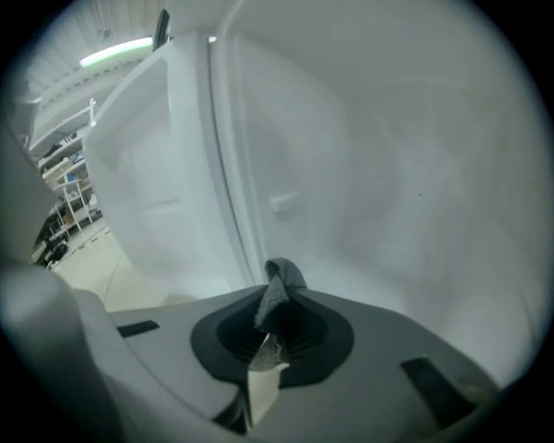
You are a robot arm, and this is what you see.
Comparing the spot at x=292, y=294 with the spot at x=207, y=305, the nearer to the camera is the spot at x=207, y=305.
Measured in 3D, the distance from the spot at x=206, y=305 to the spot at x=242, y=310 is 0.9 inches.
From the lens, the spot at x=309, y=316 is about 2.7 inches away.
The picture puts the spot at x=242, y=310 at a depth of 2.7 inches.
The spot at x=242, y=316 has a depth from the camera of 2.7 inches.
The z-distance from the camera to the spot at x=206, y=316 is 2.2 inches.
